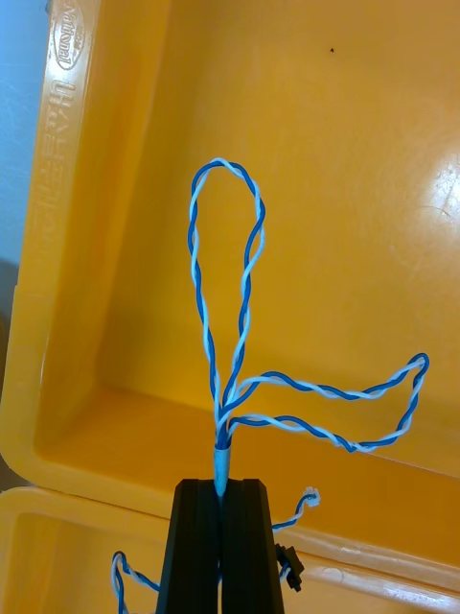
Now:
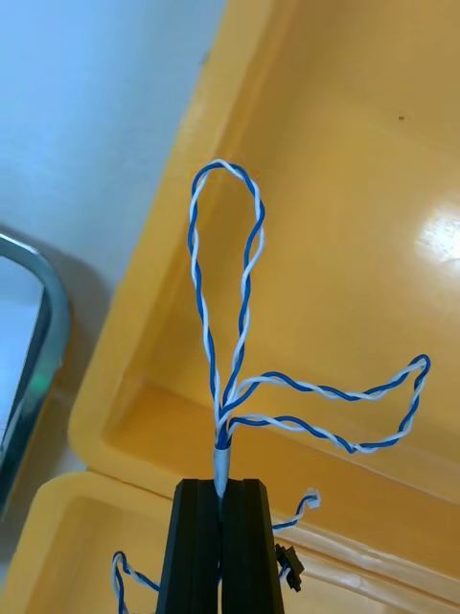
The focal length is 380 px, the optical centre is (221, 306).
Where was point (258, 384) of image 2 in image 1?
moved
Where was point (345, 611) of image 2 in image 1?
[352, 595]
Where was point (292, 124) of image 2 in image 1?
[207, 75]
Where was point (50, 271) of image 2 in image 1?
out of view
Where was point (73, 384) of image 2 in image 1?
hidden
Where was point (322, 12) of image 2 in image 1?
out of view
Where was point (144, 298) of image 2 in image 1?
[43, 297]
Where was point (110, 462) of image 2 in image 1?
[49, 475]
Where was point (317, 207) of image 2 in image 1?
[251, 168]
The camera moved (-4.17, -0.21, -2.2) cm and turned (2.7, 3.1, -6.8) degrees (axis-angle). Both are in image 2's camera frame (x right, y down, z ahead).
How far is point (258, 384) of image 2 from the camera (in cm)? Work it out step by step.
Match in image 1: it moved, so can't triangulate
Depth ≈ 24.0 cm
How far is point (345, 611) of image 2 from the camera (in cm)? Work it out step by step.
Match in image 1: (352, 595)
Lens distortion: too large to triangulate
Depth ≈ 29.2 cm
